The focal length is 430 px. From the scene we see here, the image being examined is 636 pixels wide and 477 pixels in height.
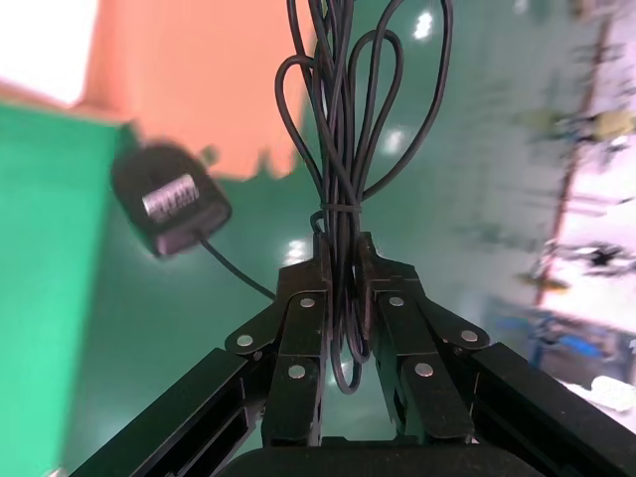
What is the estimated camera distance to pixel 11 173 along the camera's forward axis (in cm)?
38.4

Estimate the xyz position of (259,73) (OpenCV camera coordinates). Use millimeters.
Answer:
(-69, -196, 513)

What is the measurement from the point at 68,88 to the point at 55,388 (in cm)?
30.7

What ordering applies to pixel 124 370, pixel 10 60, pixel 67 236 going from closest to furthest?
pixel 10 60
pixel 67 236
pixel 124 370

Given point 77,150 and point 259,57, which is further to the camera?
point 259,57

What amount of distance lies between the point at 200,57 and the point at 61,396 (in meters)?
0.391

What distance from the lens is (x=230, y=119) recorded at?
494 mm

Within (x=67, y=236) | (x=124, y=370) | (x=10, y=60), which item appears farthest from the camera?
(x=124, y=370)

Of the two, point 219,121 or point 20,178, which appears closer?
point 20,178

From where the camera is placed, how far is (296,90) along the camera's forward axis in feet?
1.871

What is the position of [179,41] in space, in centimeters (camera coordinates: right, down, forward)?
(-13.8, -19.7, 43.1)

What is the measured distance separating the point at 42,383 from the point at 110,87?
30.9 cm

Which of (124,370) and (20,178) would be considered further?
(124,370)

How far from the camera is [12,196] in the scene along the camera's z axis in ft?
1.275

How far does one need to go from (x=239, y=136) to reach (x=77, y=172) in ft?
0.583

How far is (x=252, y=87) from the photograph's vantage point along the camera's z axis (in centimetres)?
50.9

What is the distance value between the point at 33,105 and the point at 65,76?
0.042 m

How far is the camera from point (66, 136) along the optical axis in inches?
16.30

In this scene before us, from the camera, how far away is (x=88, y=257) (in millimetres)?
456

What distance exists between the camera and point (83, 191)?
0.439 metres

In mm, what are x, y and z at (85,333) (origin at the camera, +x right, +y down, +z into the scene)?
(-255, 104, 471)

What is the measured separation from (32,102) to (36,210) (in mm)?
98

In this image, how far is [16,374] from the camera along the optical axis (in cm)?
41.9
